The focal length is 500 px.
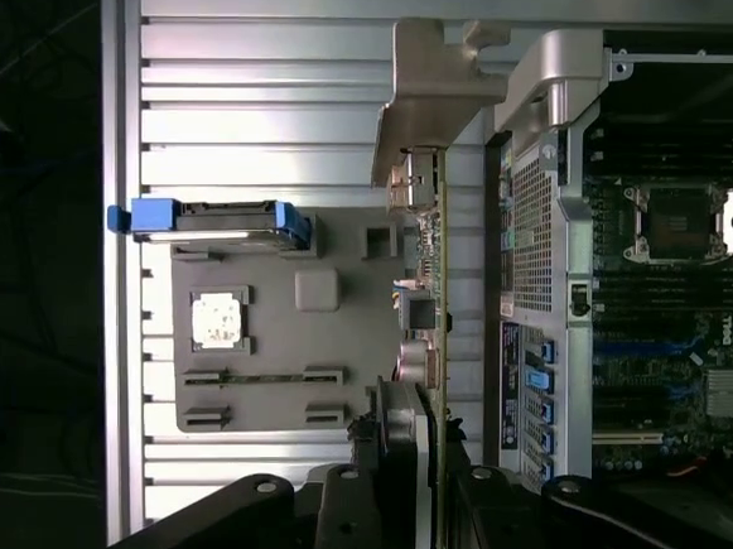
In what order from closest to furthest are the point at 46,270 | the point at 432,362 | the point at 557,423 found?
the point at 432,362, the point at 557,423, the point at 46,270

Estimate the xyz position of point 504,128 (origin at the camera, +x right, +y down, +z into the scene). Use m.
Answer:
(0.114, -0.121, 0.411)

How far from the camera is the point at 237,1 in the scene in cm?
48.4

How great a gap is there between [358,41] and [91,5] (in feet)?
4.00

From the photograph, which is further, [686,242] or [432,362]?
[686,242]

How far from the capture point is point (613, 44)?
0.31m

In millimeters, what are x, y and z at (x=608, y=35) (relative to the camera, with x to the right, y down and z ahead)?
(151, -148, 308)

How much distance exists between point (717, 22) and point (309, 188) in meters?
0.42

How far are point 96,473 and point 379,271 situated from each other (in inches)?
48.27

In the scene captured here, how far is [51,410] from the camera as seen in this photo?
1311mm

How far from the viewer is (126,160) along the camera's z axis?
482mm

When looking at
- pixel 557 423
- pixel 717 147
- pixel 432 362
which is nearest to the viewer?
pixel 432 362

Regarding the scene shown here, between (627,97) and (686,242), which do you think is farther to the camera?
(686,242)

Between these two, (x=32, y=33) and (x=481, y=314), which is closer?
(x=481, y=314)

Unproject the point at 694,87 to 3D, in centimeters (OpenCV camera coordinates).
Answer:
(24.4, -13.9, 36.5)

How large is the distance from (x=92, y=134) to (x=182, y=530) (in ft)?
4.85

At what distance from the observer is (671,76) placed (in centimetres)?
34.1

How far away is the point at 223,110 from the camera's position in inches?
19.00

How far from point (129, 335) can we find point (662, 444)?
0.52 metres

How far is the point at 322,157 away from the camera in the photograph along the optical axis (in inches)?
18.87

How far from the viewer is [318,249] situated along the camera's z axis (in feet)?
1.46

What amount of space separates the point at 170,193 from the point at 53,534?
1.31 meters

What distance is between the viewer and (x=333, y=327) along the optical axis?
47.1 centimetres
